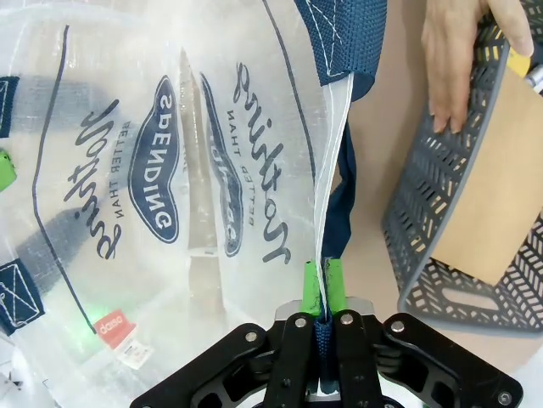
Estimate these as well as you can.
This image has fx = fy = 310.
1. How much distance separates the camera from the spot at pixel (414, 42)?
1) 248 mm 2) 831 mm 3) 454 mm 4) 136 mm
1
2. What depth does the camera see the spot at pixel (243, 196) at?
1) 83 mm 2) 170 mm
2
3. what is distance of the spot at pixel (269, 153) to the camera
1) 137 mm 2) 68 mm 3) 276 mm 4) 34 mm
1
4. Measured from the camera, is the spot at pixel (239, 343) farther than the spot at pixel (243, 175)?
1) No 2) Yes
1
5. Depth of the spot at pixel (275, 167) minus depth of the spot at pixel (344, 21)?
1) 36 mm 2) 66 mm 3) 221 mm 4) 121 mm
2
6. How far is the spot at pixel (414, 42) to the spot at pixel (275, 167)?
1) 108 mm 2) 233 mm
2
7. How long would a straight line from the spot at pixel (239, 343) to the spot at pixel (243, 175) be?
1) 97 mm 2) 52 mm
1
